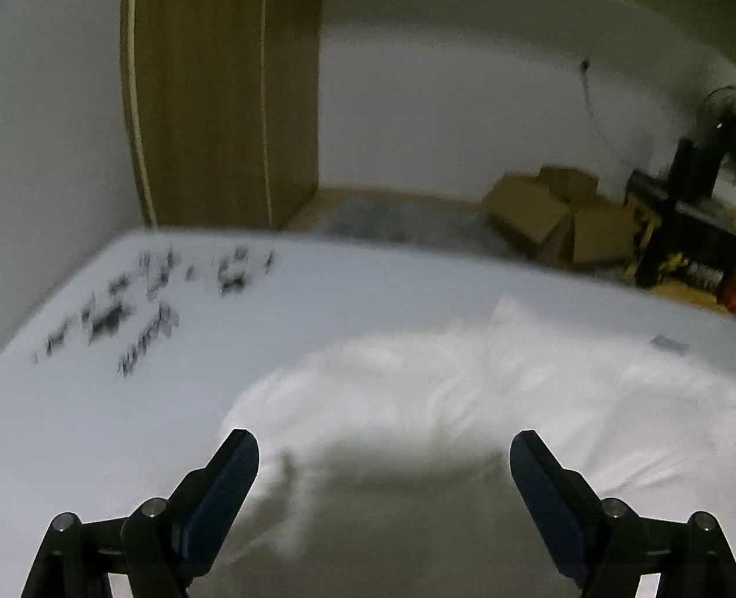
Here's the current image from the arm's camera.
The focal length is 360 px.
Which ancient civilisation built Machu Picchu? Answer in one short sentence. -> Machu Picchu was built by the Inca.
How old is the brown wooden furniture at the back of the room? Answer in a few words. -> Can't tell from the photo
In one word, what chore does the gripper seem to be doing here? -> Bedmaking
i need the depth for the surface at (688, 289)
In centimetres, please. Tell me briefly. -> Close to 102.8 centimeters.
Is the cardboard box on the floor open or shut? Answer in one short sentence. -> The cardboard box is open.
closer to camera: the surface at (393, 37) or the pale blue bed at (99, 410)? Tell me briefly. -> Pretty sure it's the pale blue bed at (99, 410).
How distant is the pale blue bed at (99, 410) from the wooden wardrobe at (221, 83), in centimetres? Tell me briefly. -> Roughly 81.1 centimeters in a straight line.
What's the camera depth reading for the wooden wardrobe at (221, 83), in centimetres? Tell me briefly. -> Maybe 72.3 centimeters.
